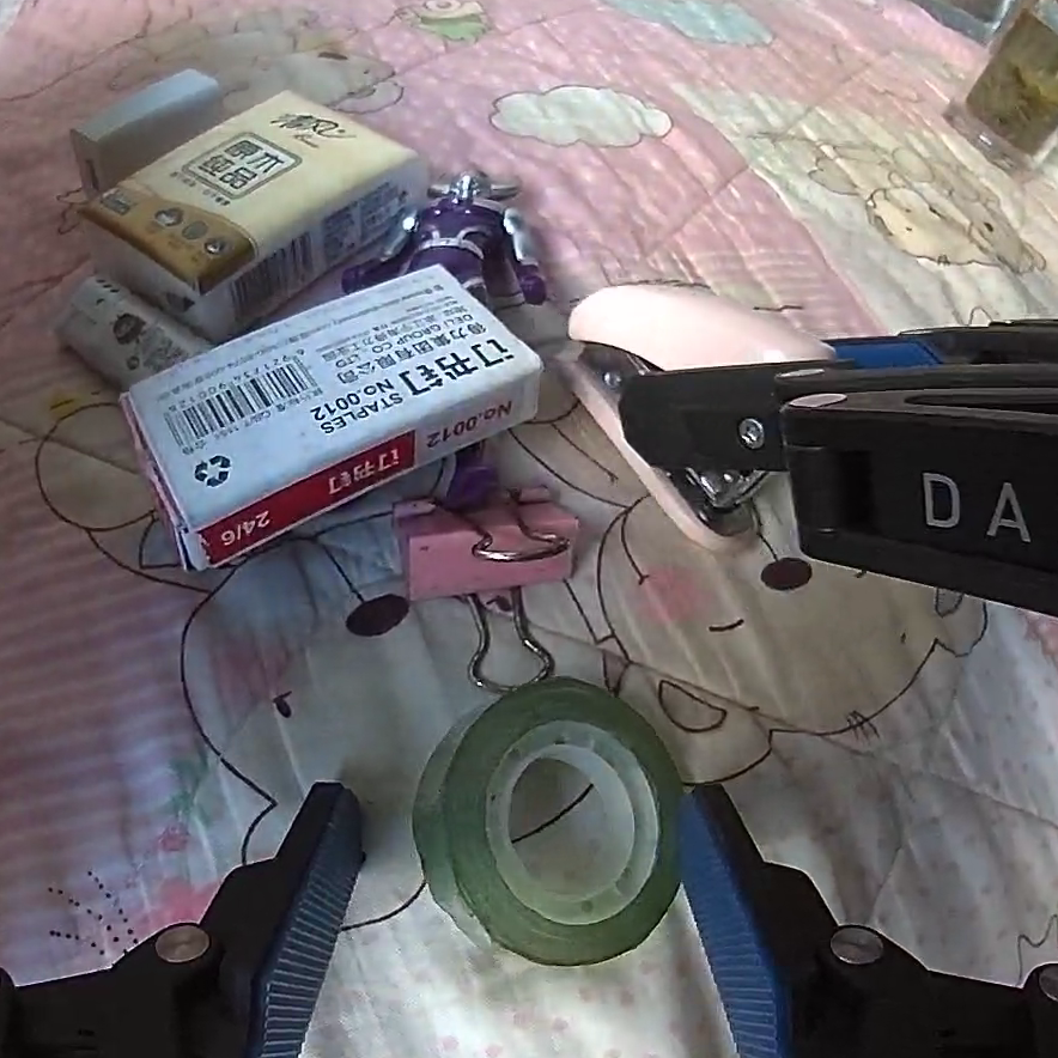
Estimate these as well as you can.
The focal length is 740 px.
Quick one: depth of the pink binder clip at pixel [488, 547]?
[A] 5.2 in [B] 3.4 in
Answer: [A] 5.2 in
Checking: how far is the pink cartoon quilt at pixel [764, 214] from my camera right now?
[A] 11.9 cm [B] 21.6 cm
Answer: [B] 21.6 cm
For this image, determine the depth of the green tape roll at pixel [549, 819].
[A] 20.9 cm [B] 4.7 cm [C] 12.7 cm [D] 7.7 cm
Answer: [C] 12.7 cm
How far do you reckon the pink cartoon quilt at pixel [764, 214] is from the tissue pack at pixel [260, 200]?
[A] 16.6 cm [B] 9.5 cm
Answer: [A] 16.6 cm
